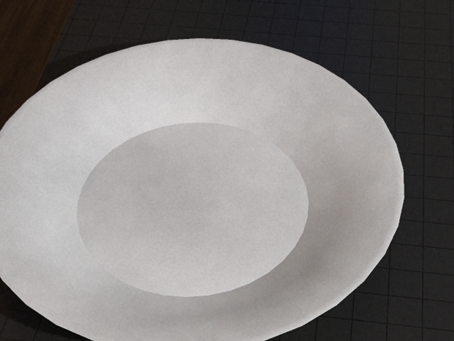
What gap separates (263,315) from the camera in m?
0.336

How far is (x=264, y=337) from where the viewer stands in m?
0.321

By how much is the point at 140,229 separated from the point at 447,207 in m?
0.133

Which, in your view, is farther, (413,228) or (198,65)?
(198,65)

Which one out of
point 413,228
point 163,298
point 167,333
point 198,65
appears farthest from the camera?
point 198,65

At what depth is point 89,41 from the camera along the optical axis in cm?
47.9

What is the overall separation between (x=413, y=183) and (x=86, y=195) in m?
0.146

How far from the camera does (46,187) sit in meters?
0.393

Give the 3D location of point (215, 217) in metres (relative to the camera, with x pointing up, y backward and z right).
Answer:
(-0.020, -0.387, -0.005)

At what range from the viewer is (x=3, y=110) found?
780mm

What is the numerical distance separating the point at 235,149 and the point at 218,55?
51 millimetres

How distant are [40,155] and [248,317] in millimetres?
127

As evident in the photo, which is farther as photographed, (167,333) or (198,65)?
(198,65)

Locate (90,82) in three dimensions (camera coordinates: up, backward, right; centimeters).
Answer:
(4.2, -42.6, -6.4)

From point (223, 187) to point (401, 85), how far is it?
0.113 m

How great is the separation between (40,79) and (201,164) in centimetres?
10.7

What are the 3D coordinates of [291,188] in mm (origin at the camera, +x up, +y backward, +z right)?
(-8, -397, 28)

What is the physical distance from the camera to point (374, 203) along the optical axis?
1.213ft

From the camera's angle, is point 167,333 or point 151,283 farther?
point 151,283

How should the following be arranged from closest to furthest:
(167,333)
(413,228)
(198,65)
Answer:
(167,333)
(413,228)
(198,65)

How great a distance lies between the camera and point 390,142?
15.23 inches

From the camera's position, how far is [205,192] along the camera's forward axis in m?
0.397

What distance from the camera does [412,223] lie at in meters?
0.386
